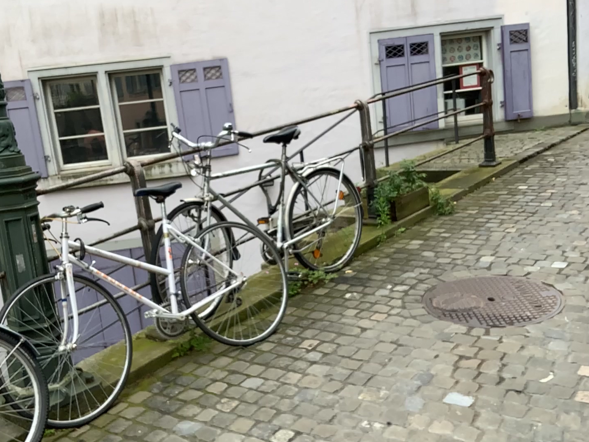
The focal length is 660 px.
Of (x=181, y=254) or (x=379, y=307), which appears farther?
(x=379, y=307)

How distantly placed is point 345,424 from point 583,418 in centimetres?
87

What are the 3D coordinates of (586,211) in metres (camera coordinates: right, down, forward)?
(2.07, -0.07, 4.85)

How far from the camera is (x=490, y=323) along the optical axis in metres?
3.34

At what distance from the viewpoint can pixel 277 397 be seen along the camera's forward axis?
2.89 metres

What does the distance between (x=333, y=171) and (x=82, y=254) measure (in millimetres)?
1772

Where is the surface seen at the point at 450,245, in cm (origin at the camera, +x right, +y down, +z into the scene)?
(105, 17, 455)

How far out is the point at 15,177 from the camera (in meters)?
2.80

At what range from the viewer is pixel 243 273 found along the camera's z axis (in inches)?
144

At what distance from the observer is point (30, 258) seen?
2.82 meters

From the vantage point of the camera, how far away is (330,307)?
150 inches

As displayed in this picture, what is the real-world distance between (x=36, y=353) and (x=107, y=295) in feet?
1.53

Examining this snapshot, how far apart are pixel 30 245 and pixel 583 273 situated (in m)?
2.91

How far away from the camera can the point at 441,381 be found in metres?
2.85

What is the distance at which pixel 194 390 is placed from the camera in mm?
3021

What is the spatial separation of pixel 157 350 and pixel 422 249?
2.02 metres

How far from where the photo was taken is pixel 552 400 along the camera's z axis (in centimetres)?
262

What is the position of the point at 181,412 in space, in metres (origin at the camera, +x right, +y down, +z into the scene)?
(-0.49, 0.83, 2.85)

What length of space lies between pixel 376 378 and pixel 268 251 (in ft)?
4.40
